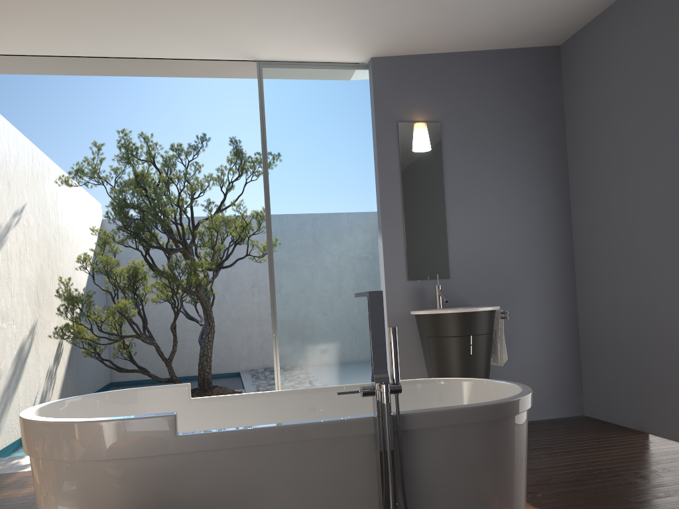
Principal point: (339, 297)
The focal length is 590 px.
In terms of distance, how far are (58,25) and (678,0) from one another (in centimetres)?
400

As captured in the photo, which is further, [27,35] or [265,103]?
[265,103]

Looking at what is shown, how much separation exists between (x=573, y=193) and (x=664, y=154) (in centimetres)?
105

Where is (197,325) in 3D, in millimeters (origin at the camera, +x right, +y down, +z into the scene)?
(-2452, 486, 10158)

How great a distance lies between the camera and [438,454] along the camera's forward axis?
7.13 ft

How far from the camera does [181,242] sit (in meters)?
6.97

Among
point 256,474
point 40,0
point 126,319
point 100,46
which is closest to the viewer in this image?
point 256,474

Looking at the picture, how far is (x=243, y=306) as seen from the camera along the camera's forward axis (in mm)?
10313

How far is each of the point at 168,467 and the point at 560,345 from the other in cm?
381

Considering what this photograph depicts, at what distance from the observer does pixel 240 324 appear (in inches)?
405

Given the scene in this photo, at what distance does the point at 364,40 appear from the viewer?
14.2 feet

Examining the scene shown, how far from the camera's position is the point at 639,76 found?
4093 mm

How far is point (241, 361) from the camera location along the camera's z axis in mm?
10279

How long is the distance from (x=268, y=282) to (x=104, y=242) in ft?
12.2

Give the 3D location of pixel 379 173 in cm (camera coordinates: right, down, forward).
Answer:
(32, -98, 465)

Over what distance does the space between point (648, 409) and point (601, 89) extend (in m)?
2.43

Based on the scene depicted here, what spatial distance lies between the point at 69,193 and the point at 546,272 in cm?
616

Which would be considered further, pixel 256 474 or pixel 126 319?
pixel 126 319

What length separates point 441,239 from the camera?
472 centimetres

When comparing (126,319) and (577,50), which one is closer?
(577,50)

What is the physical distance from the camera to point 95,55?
4.33 m

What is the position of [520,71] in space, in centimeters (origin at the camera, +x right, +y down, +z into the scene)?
(152, -189, 492)

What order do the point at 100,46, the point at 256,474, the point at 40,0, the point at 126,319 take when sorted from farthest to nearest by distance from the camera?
the point at 126,319
the point at 100,46
the point at 40,0
the point at 256,474
